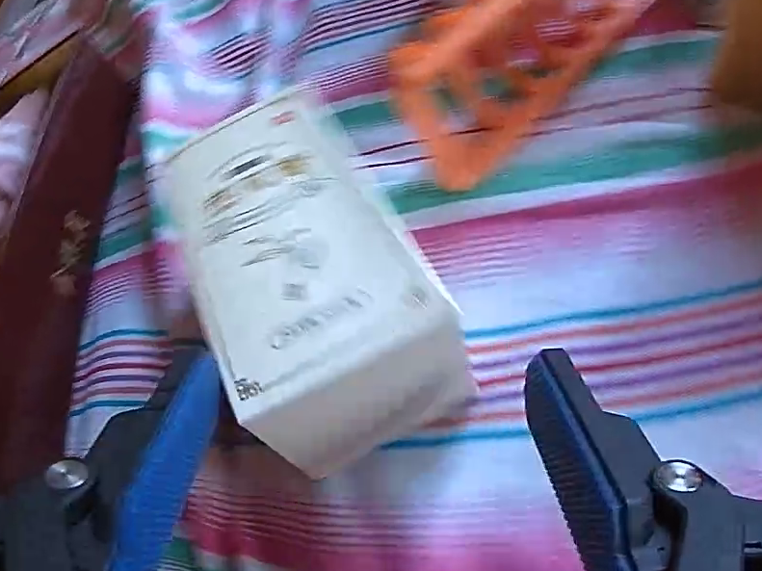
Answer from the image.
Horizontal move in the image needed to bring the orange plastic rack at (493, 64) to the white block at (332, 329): left.
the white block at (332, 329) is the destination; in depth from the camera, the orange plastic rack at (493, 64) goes closer
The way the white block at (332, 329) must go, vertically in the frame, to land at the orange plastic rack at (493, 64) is up.
